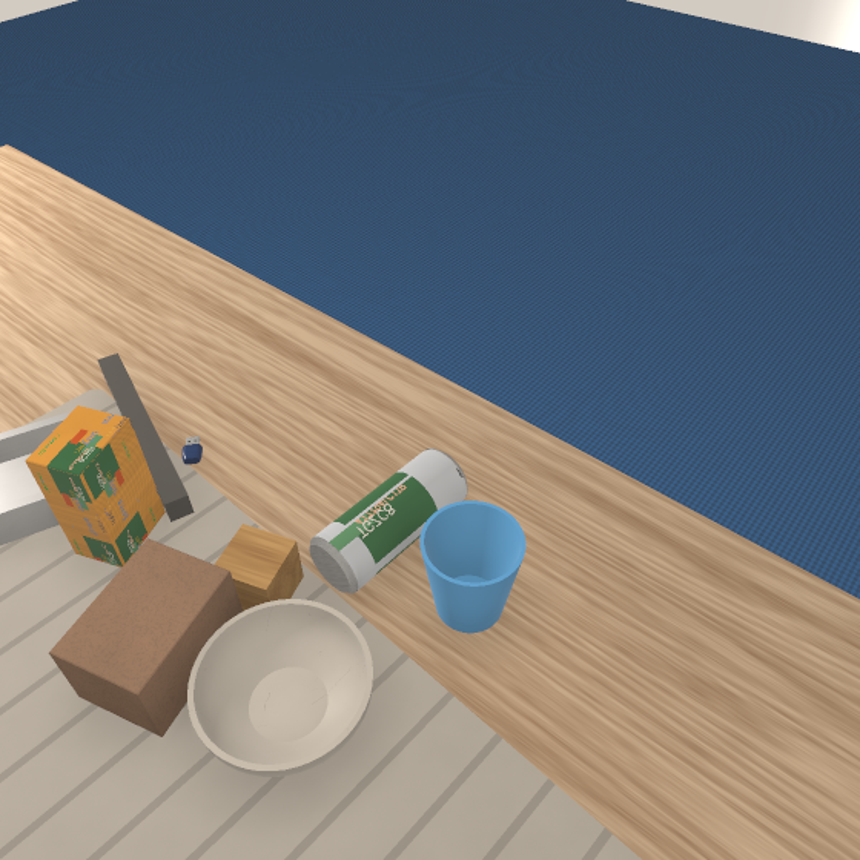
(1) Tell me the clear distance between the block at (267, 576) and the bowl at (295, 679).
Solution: 0.5cm
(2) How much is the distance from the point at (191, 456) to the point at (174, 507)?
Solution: 6.4cm
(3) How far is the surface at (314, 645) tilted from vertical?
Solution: 56°
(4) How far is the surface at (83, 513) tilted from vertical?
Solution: 0°
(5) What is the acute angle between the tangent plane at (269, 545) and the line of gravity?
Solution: 90°
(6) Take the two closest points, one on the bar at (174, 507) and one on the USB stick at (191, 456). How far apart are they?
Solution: 1.0cm
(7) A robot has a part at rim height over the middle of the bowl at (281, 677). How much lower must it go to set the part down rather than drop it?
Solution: 3.6cm
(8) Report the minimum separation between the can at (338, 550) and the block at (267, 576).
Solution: 0.9cm
